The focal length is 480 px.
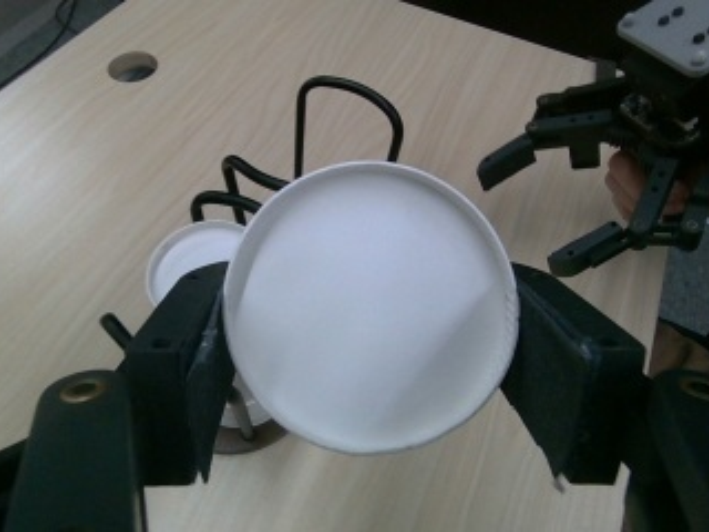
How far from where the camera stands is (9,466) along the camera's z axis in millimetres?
59

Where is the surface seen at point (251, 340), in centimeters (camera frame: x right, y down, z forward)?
(-1.9, 1.3, 8.6)

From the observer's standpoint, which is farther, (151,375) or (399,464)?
(399,464)

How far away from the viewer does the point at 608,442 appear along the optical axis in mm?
75

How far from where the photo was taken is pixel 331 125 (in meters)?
0.443

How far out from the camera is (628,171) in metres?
0.326

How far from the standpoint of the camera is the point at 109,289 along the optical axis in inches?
13.18

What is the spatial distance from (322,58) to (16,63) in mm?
1444

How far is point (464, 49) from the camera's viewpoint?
0.519 metres

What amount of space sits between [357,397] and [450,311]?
2.3 centimetres

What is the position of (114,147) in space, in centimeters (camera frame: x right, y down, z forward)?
(-21.1, -10.4, 40.5)

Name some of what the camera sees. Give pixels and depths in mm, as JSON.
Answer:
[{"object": "cup holder", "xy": [333, 80], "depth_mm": 280}]

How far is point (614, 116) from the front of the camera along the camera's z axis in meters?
0.301

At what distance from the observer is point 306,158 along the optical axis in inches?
16.47

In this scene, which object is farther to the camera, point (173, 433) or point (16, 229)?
point (16, 229)

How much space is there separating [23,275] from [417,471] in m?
0.306

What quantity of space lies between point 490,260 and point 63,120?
17.97 inches

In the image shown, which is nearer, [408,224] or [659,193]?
[408,224]
